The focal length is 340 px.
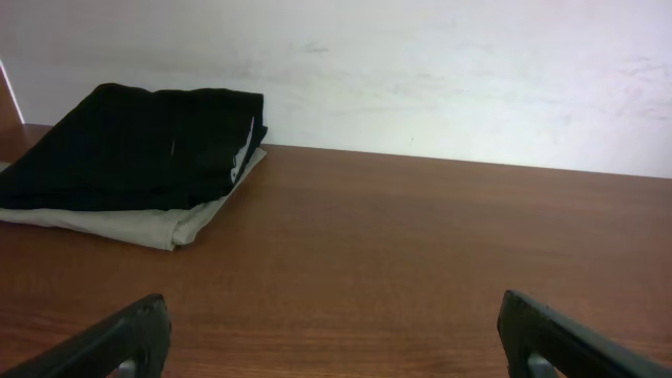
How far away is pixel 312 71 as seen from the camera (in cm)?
57.0

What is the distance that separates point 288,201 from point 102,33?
419mm

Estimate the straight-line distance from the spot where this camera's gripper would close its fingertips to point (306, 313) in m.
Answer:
0.23

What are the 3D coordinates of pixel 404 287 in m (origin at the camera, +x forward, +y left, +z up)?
(0.348, -0.070, -0.099)

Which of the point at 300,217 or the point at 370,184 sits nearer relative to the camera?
the point at 300,217

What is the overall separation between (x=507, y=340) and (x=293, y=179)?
1.467 feet

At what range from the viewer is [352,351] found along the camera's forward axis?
278mm

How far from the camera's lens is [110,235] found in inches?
13.93

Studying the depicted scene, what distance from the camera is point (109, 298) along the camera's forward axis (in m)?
0.30

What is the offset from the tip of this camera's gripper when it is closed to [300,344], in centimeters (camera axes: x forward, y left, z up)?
(18.4, 2.8, -9.4)

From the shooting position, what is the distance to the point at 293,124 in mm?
615

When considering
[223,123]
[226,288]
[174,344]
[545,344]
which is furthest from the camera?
[223,123]

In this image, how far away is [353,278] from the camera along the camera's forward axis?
35.1cm

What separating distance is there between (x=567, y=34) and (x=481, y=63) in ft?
0.45

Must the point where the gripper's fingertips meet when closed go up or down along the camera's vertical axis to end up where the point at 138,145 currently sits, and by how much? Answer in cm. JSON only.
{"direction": "up", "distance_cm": 9.3}

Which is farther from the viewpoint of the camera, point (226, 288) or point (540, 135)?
point (540, 135)

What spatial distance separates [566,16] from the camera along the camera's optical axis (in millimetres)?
527

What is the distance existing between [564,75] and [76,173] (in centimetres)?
73.0

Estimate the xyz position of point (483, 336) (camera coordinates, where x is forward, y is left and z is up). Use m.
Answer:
(0.303, -0.131, -0.131)

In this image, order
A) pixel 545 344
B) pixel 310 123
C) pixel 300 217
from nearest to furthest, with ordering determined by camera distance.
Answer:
pixel 545 344 < pixel 300 217 < pixel 310 123

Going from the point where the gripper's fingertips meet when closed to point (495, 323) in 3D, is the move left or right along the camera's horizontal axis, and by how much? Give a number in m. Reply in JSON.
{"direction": "right", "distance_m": 0.149}

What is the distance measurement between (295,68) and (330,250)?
1.090ft

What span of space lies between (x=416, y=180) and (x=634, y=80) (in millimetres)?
412

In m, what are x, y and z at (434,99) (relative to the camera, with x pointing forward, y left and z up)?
(0.591, -0.169, 0.158)

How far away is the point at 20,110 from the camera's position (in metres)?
0.61

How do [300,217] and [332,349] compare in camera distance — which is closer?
[332,349]

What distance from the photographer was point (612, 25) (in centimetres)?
53.3
